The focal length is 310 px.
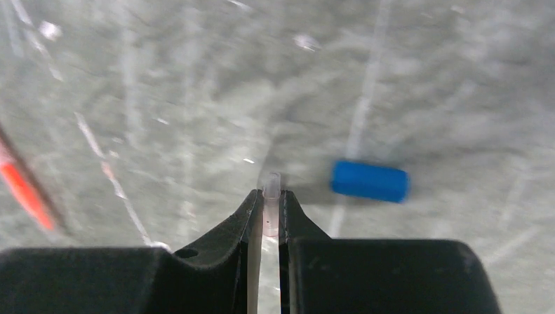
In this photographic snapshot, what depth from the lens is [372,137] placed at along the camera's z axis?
0.434ft

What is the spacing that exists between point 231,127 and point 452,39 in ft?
0.316

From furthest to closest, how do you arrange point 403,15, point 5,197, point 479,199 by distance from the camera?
point 5,197 → point 479,199 → point 403,15

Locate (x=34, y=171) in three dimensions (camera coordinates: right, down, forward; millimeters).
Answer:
(-137, 8, 173)

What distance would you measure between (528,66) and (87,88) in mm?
186

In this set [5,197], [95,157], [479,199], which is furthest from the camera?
[5,197]

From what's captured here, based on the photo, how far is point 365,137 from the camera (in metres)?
0.133

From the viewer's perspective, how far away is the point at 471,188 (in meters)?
0.135

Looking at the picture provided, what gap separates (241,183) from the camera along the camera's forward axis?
0.154 meters

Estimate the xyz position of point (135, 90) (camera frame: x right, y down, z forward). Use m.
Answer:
(-0.065, -0.030, 0.141)

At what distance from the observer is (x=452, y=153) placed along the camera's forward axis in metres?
0.129

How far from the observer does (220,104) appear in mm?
137

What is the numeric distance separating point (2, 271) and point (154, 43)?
0.381 feet

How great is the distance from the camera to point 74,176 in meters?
0.170

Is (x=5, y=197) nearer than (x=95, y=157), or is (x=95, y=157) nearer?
(x=95, y=157)

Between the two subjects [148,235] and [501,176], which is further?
[148,235]

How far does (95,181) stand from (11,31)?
0.258 feet

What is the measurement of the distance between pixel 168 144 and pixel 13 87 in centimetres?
8.1

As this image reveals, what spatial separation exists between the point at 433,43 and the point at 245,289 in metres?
0.110

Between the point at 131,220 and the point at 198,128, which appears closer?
the point at 198,128

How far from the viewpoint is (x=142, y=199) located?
169 mm

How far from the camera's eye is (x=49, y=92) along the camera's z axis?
0.149 metres

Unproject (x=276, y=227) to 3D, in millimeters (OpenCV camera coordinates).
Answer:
(0, 38, 162)
